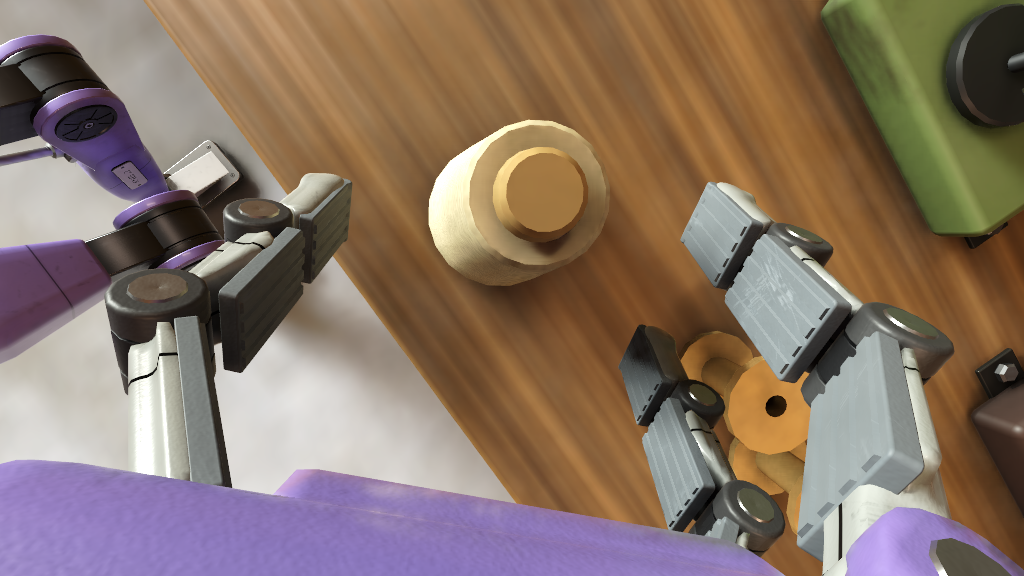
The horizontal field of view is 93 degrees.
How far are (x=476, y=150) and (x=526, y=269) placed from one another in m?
0.03

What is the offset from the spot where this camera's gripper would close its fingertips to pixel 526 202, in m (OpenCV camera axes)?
(0.004, -0.012, -0.042)

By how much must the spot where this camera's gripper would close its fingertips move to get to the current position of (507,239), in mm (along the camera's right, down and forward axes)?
(0, -5, -32)

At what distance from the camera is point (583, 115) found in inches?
9.51

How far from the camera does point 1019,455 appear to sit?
0.26m

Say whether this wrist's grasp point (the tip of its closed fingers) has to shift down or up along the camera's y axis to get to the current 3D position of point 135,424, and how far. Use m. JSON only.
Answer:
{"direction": "down", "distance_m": 0.026}

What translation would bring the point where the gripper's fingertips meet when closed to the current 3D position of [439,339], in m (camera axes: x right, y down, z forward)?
(-0.036, 0.033, 0.101)

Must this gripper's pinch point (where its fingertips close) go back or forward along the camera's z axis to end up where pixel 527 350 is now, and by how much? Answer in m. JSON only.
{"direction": "forward", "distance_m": 0.106}

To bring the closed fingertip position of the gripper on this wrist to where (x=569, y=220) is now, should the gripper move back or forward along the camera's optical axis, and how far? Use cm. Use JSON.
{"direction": "back", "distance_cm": 4.1}

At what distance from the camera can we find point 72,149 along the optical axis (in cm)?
60.9

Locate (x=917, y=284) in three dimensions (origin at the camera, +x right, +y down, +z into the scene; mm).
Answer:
(226, -2, 269)

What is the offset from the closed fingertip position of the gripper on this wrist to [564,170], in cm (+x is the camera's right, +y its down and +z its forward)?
(1.2, -1.8, -4.2)

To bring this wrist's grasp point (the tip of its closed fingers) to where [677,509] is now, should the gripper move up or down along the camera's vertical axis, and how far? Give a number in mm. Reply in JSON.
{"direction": "down", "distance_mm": 63}

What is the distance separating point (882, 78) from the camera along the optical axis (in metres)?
0.23

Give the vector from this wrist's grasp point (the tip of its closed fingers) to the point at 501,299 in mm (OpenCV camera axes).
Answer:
(-5, 13, 102)

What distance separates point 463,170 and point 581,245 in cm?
3.6

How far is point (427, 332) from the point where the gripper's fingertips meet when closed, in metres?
0.11

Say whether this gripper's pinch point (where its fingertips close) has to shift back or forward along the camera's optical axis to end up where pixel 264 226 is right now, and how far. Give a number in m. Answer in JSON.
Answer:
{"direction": "back", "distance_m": 0.037}

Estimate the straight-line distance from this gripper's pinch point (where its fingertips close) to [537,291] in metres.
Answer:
0.10

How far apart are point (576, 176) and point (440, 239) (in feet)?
0.35
